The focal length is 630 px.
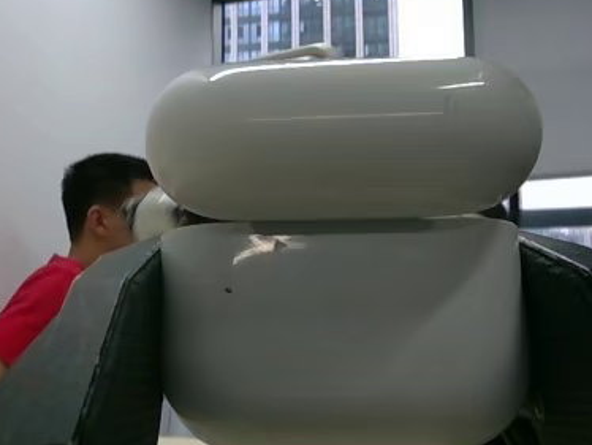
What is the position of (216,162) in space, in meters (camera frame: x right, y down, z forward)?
(-0.011, -0.008, 0.081)

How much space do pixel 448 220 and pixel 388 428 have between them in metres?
0.029

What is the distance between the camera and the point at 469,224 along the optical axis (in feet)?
0.284

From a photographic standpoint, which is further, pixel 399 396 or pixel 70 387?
pixel 399 396

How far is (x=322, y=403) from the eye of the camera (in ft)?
0.267

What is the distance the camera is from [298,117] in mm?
79

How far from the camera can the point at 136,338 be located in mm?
77

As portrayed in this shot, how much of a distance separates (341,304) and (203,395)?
2.2 centimetres

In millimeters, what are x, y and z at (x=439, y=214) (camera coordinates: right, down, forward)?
(19, -1, 86)

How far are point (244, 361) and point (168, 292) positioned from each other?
0.050ft

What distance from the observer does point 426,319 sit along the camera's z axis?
8.3cm

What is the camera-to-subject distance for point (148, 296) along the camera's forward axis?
0.084 meters

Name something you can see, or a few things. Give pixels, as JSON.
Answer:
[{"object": "red shirt", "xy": [37, 308]}]

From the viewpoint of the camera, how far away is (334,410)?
8.1 cm

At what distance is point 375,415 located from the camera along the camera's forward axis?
81 millimetres
